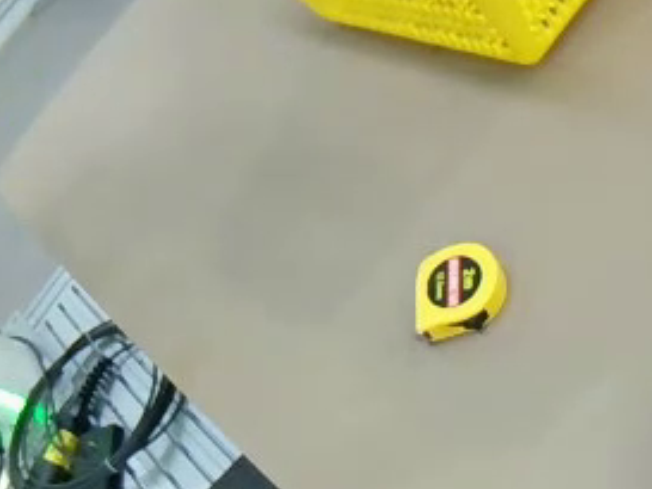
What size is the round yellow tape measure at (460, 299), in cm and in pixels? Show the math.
True span ≈ 6.1 cm
Endpoints: (460, 244), (460, 335)
Apparent span = 335 - 244 = 91 px
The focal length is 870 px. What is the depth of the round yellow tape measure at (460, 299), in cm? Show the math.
Depth = focal length * true span / apparent span = 870 * 6.1 / 91 = 58.3 cm
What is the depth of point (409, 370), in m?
0.560
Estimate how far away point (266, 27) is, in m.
0.863
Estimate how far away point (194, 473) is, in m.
0.807
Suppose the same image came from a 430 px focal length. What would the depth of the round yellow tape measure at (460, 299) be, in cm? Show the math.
Depth = focal length * true span / apparent span = 430 * 6.1 / 91 = 28.8 cm
